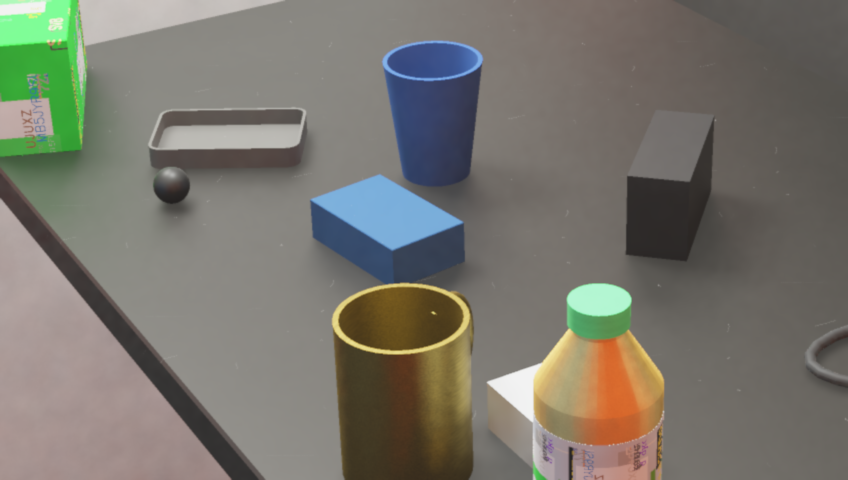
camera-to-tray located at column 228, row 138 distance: 1.4 meters
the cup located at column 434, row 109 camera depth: 1.3 meters
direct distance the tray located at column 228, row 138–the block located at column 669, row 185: 0.4 meters
